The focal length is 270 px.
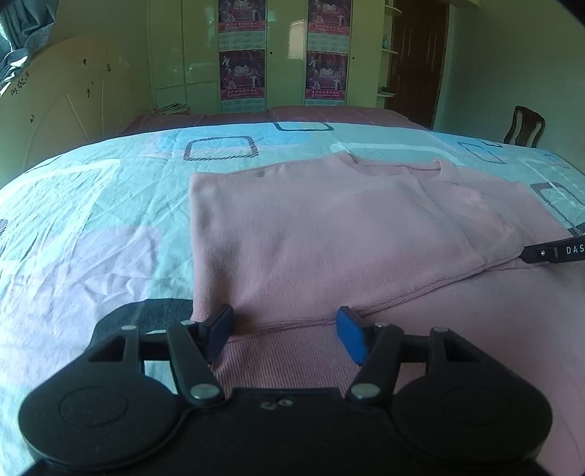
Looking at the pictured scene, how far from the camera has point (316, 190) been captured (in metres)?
0.270

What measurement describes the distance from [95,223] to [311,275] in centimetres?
21.5

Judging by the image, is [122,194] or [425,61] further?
[425,61]

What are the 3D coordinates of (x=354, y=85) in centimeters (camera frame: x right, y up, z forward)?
(63.8, 154.5, 220.5)

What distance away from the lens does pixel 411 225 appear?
22.8cm

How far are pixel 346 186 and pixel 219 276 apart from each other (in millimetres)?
175

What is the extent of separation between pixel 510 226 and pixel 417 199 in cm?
12.6

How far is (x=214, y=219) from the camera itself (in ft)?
0.725

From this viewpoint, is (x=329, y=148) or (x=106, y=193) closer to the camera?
(x=106, y=193)

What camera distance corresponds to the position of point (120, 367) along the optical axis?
0.197ft

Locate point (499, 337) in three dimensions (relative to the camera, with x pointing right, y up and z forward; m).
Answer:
(0.145, -0.060, 0.137)

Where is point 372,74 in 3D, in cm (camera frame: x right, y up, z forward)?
(81.7, 168.2, 215.0)

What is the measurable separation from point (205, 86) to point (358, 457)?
2.525 m

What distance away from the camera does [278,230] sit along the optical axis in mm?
214

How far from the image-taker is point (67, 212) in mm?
234

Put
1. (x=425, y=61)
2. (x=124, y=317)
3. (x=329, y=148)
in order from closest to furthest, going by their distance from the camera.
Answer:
(x=124, y=317) < (x=329, y=148) < (x=425, y=61)

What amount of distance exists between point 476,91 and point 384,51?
121.1 centimetres

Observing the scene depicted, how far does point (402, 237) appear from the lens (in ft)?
0.700

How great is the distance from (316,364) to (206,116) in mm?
1956

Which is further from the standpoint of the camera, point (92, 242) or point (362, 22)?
point (362, 22)

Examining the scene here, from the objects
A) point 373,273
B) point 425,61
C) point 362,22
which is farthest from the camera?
point 425,61

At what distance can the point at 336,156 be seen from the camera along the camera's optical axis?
1.143ft

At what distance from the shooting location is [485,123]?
7.310ft
